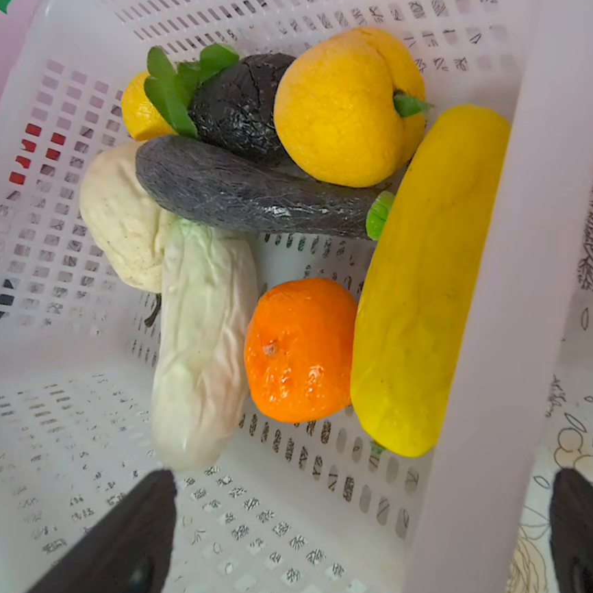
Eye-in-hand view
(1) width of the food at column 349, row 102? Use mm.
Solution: 64
